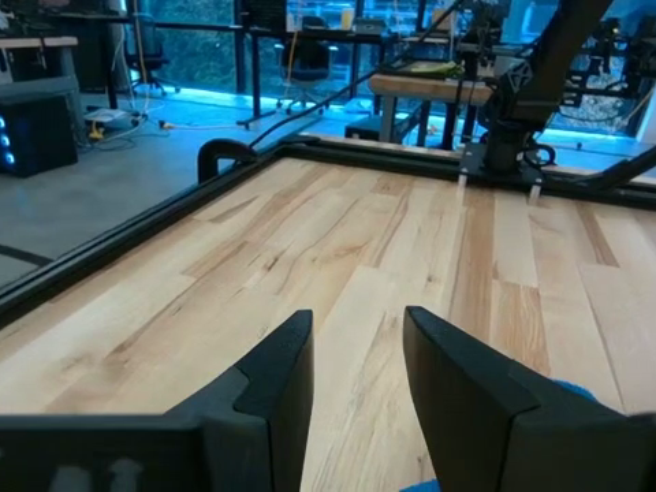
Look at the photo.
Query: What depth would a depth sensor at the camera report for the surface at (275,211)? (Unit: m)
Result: It's 0.57m away.
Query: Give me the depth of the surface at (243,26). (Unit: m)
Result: About 3.50m.
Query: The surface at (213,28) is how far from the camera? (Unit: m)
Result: Approximately 4.33m.
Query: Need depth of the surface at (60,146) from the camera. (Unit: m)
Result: I'd say 2.94m.
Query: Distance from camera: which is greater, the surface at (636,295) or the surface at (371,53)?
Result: The surface at (371,53) is the farther one.
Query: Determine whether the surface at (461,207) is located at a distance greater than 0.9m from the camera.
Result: no
